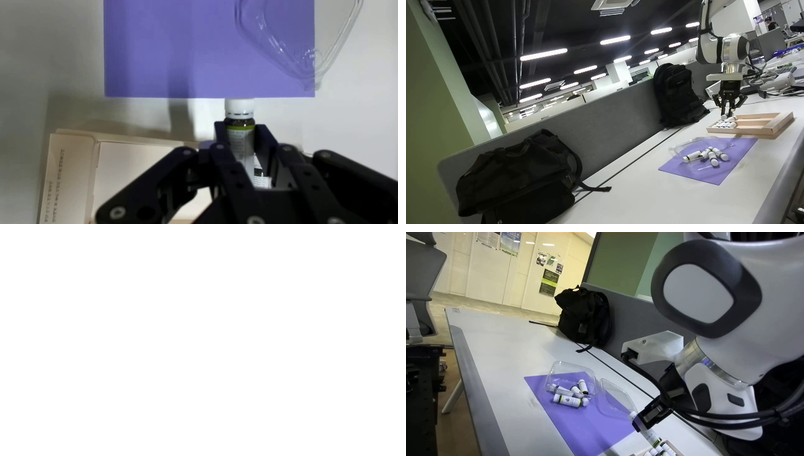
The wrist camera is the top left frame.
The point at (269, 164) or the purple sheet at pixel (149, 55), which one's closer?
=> point at (269, 164)
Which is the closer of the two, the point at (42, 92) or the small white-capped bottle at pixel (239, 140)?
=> small white-capped bottle at pixel (239, 140)
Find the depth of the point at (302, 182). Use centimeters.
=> 9.2
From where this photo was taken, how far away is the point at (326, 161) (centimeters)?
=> 11.4
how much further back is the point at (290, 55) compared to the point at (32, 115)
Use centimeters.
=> 8.4
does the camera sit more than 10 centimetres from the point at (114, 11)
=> Yep
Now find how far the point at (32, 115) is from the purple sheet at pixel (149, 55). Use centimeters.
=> 12.6
